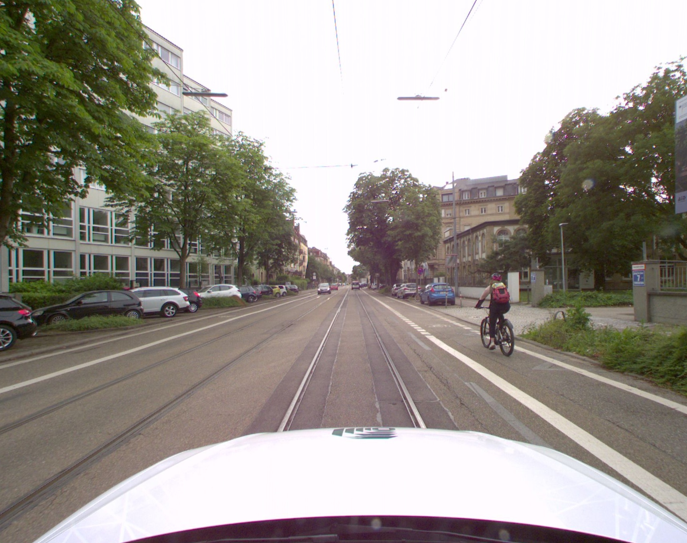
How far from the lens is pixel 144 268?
39462 millimetres

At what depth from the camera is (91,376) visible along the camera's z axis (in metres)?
6.78

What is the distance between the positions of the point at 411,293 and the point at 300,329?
80.3 feet

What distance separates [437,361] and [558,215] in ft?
81.1

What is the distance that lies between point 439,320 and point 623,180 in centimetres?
1432

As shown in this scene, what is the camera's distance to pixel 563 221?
89.5 ft

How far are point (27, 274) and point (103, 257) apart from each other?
17.1 ft

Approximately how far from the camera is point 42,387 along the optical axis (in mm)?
6107

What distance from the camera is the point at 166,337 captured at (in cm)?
1174

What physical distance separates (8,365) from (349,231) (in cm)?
4672

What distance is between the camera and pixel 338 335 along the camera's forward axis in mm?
10860

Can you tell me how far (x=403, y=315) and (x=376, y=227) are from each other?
1272 inches

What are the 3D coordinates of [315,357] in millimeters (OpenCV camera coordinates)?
(-560, 1753, 7912)

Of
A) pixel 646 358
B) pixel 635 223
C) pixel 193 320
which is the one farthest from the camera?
pixel 635 223

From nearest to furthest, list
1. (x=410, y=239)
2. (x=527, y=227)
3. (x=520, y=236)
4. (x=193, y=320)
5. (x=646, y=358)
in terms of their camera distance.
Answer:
1. (x=646, y=358)
2. (x=193, y=320)
3. (x=410, y=239)
4. (x=520, y=236)
5. (x=527, y=227)

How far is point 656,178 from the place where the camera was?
20.5m

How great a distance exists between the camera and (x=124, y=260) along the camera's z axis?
3567cm

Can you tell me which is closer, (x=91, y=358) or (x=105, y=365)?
(x=105, y=365)

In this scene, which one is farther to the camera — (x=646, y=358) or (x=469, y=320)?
(x=469, y=320)

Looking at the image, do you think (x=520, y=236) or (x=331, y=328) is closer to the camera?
(x=331, y=328)

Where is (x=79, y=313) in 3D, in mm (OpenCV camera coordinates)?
(-10025, 1585, 15170)

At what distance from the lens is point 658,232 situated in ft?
65.1

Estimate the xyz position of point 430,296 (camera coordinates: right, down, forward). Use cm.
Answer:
(551, 155, 2411)
